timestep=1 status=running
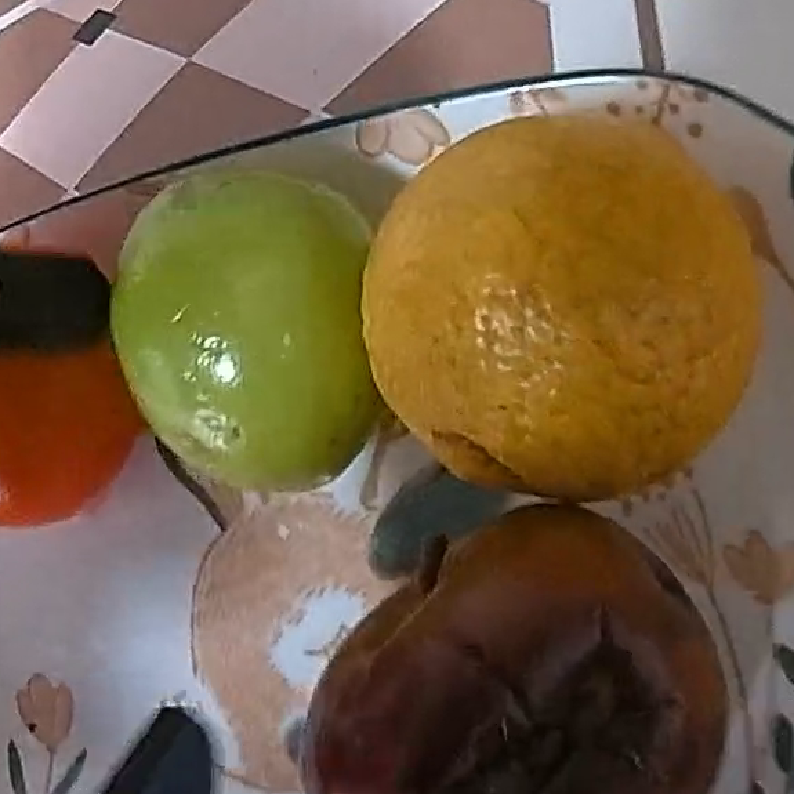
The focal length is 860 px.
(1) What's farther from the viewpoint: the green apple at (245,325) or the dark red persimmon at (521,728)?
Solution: the green apple
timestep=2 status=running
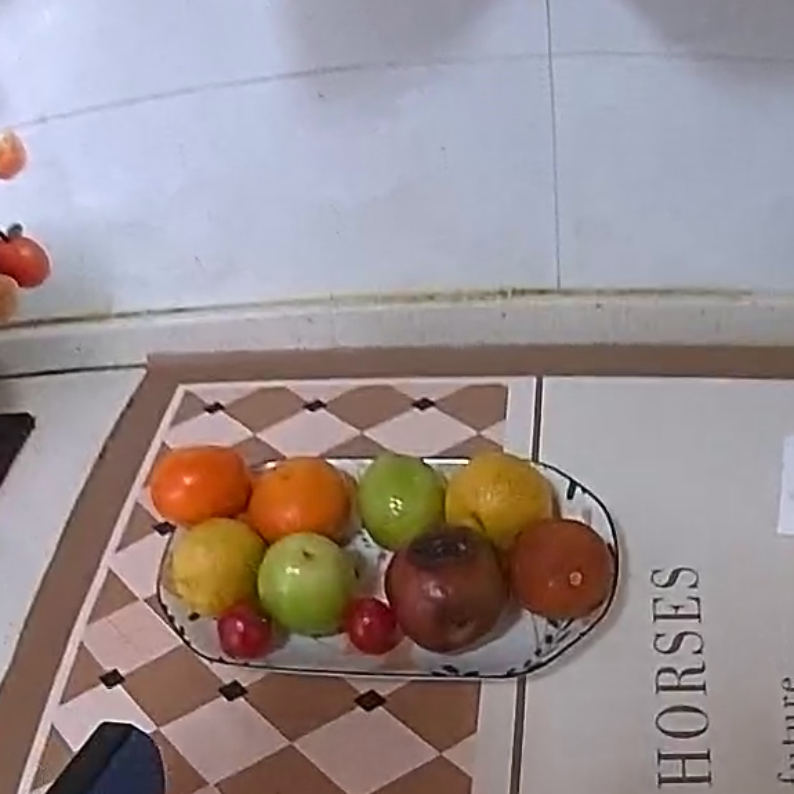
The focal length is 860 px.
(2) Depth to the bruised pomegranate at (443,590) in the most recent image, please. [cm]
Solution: 43.3 cm
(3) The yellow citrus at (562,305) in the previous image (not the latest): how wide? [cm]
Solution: 5.8 cm
